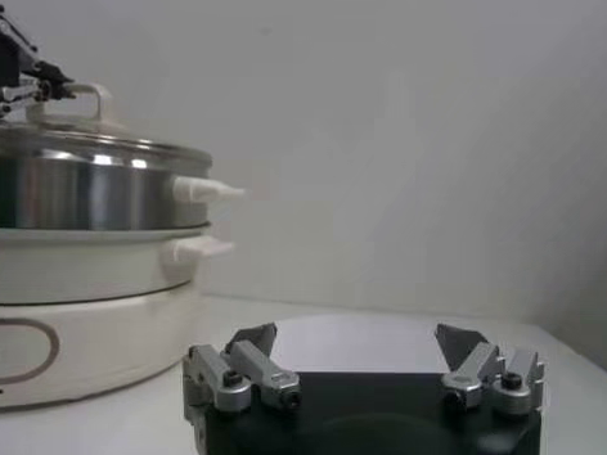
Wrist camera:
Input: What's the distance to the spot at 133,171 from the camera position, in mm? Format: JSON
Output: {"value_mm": 372}
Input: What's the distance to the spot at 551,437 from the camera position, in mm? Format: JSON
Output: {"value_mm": 338}
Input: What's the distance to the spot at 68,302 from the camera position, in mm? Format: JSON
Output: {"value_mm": 359}
